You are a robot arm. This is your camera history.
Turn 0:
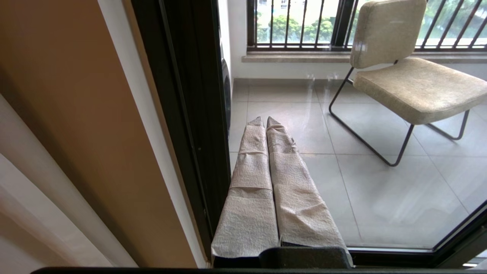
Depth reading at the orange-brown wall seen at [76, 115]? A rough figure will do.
Estimated at 0.4 meters.
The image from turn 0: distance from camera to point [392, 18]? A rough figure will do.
Point [392, 18] sits about 1.4 meters away.
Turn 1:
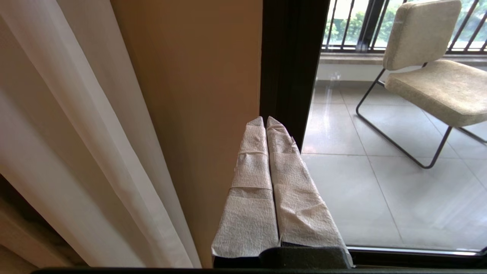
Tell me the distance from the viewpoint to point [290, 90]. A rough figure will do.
It's roughly 0.5 meters from the lens.
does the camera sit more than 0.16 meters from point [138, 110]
Yes.
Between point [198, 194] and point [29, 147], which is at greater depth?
My answer is point [198, 194].
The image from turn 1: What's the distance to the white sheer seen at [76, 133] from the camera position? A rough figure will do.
It's 0.3 meters away.
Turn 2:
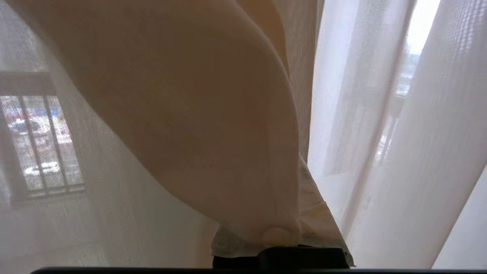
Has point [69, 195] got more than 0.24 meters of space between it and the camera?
Yes.
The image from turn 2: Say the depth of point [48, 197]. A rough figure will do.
Somewhere near 0.3 meters.
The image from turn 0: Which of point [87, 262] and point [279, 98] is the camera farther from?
I'd go with point [279, 98].
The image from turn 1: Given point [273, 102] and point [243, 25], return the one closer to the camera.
Point [243, 25] is nearer the lens.
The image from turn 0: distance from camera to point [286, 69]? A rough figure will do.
I'd estimate 1.9 meters.
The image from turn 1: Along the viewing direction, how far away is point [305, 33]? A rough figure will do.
That's 0.4 meters.
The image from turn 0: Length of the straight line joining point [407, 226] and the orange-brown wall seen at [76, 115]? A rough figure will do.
I'd say 1.4 meters.
